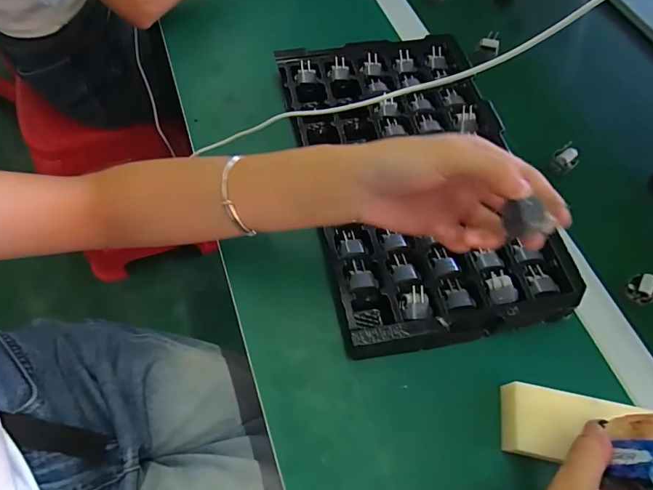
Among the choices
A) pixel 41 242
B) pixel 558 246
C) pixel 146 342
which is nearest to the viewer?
pixel 41 242

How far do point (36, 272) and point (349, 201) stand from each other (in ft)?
3.578

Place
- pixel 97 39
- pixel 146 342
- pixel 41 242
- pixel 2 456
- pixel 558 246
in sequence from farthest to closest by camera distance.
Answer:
pixel 97 39 → pixel 146 342 → pixel 558 246 → pixel 41 242 → pixel 2 456

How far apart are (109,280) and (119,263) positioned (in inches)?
2.48

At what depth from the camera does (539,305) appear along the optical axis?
37.0 cm

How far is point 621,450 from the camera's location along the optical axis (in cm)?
28.0

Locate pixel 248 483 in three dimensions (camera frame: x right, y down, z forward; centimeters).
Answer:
(-7.7, 23.3, 39.8)

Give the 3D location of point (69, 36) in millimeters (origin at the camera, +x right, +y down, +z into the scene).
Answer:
(-399, -323, 616)

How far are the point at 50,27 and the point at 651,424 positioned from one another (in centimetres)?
79.2

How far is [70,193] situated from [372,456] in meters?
0.315

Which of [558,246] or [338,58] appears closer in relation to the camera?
[558,246]

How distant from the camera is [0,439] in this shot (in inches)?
9.77

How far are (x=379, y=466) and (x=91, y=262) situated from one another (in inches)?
40.13

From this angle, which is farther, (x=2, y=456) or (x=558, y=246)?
(x=558, y=246)

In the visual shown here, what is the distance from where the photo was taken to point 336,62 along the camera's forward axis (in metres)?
0.488

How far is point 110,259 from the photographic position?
1083 mm

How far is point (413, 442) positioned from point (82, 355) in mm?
345

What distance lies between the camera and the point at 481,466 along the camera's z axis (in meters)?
0.336

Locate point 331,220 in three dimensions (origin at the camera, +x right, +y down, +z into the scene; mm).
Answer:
(3, -18, 316)

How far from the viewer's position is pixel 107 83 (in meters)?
0.655

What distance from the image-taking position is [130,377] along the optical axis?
0.424m

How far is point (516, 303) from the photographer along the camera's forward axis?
14.64 inches

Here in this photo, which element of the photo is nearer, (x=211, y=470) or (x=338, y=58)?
(x=211, y=470)
